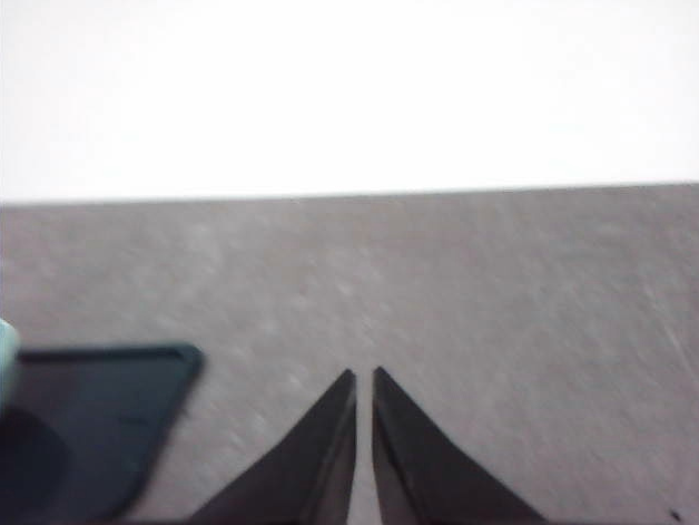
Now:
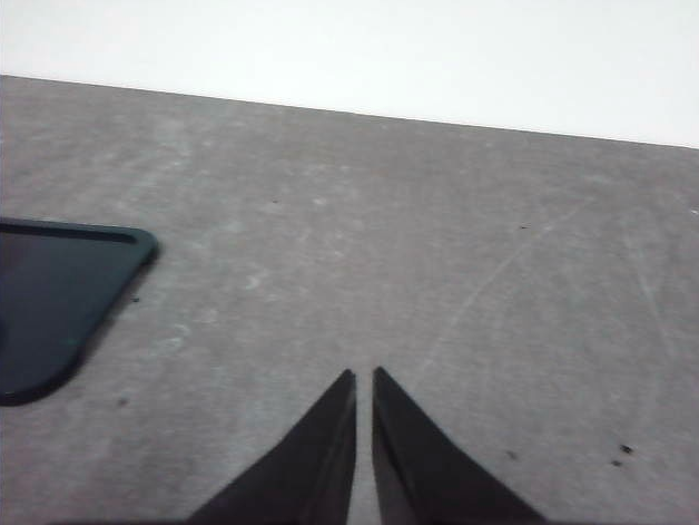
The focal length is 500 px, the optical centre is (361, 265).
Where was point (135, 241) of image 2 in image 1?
[180, 354]
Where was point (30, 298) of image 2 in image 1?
[93, 425]
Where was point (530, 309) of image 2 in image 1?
[562, 377]
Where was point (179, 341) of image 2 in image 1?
[233, 453]
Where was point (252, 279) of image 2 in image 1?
[293, 379]
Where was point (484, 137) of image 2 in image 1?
[493, 200]
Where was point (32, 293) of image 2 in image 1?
[95, 420]
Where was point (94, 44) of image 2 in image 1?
[123, 164]
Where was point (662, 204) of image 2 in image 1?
[678, 247]
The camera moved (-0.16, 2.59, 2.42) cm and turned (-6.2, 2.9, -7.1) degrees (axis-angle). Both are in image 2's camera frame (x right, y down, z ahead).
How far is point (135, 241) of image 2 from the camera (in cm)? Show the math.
In image 1: (180, 354)
Lens distortion: small
With the camera's turn undone = (180, 354) rotated by (6.2, -2.9, 7.1) degrees = (147, 276)
Shift in y = 276 − 241 = 35 px
Pixels from centre = 276 − 265 = 11 px
Depth = (focal length × move down − pixels from centre × move ahead) / shift = (500 × 2.59 − 11 × 2.42) / 35 = (1295 − 26.62) / 35 = 1268.38 / 35 = 36.2 cm
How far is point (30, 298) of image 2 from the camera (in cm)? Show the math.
In image 1: (93, 425)
Lens distortion: small
With the camera's turn undone = (93, 425) rotated by (6.2, -2.9, 7.1) degrees = (52, 335)
Shift in y = 335 − 298 = 37 px
Pixels from centre = 335 − 265 = 70 px
Depth = (focal length × move down − pixels from centre × move ahead) / shift = (500 × 2.59 − 70 × 2.42) / 37 = (1295 − 169.4) / 37 = 1125.6 / 37 = 30.4 cm
